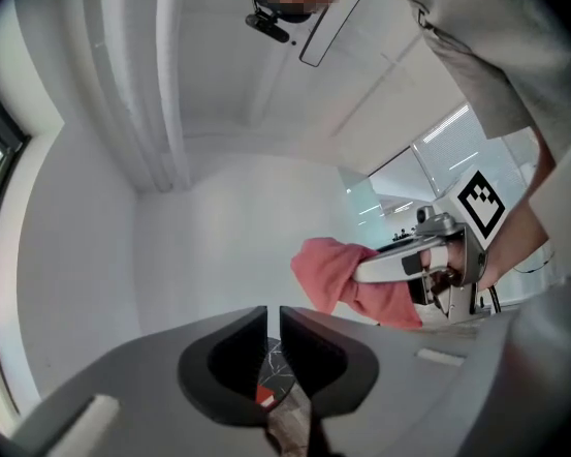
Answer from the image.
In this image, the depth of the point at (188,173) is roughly 118 centimetres.
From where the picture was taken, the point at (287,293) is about 134 centimetres away.
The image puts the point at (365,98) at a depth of 155 centimetres.
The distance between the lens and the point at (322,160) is 210 centimetres.
